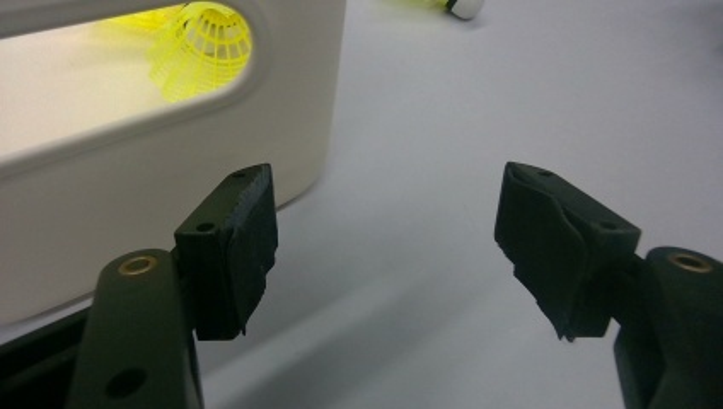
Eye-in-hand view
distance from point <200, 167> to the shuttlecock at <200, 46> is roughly 13.6 centimetres
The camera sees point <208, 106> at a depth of 10.1 centimetres.
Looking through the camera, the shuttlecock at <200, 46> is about 21.9 centimetres away.
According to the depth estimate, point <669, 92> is 27.7 centimetres from the camera.
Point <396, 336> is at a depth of 15.5 centimetres.
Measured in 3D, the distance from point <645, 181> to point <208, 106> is 24.6 centimetres.
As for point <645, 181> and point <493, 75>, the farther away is point <493, 75>.
